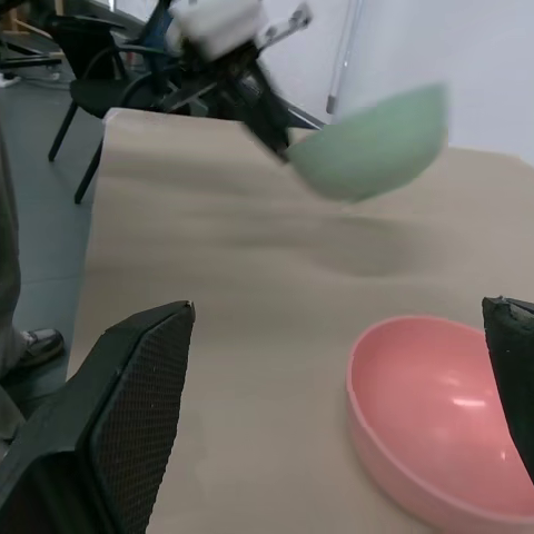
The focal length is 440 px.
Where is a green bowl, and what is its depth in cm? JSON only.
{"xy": [364, 156], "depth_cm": 32.9}
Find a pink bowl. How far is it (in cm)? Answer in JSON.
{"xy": [431, 436], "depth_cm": 26.7}
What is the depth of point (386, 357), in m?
0.281
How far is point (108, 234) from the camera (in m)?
0.382
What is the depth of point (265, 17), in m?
0.305
